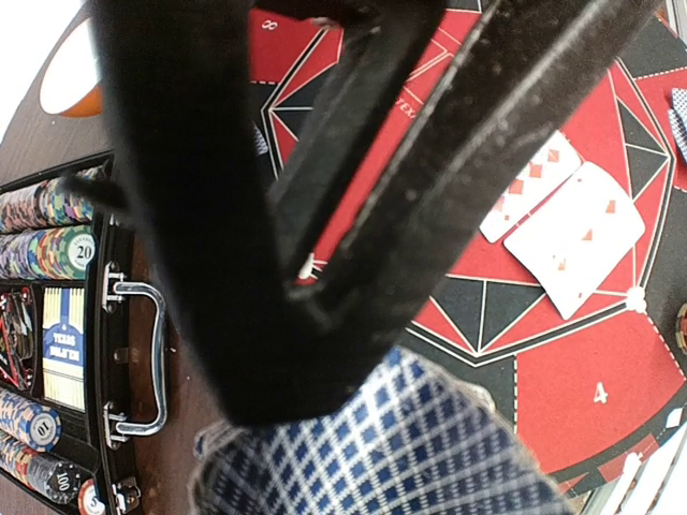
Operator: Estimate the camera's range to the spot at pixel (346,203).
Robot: about 8.3 in
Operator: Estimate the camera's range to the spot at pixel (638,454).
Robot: about 6.3 in
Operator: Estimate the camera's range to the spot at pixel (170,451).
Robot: about 8.2 in
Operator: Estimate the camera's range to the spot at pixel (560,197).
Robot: about 7.4 in
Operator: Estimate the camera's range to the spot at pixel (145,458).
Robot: about 8.3 in
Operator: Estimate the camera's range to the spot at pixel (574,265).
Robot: about 7.0 in
